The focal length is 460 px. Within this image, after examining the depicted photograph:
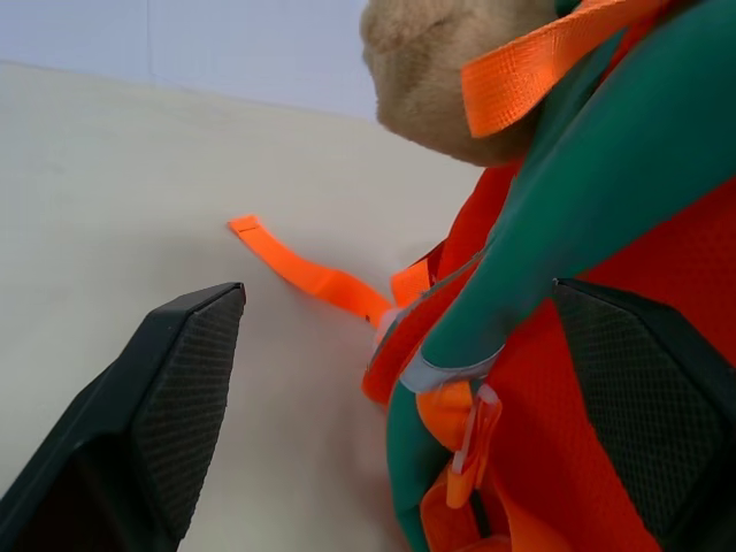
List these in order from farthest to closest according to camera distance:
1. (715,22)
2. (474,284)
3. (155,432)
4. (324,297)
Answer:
(324,297)
(474,284)
(715,22)
(155,432)

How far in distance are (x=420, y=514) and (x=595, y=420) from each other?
0.099m

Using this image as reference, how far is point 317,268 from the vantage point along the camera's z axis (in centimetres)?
31.5

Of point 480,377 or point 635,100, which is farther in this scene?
point 480,377

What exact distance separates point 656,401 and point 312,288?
0.250 metres

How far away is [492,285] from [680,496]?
0.203 ft

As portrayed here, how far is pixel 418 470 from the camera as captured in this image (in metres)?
0.156

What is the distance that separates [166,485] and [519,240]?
0.089 metres

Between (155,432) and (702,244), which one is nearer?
(155,432)

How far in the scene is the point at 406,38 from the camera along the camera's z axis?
14.6cm

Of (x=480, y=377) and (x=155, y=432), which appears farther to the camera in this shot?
(x=480, y=377)

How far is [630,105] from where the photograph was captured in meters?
0.091

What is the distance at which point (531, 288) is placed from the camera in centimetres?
11.2

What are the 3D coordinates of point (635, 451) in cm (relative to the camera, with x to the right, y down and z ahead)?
(4.5, 2.9, 7.4)

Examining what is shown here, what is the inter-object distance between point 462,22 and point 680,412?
5.05 inches

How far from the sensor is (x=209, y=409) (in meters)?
0.082

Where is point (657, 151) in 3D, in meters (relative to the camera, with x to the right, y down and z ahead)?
(0.061, -0.025, 0.092)

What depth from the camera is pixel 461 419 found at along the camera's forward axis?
0.445 feet

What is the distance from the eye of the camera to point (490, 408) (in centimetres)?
13.2

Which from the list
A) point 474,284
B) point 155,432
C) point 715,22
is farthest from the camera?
point 474,284

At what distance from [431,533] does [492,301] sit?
94 mm

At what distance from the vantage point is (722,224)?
9.3 centimetres

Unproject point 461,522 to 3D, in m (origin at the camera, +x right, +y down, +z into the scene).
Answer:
(0.035, 0.085, 0.155)
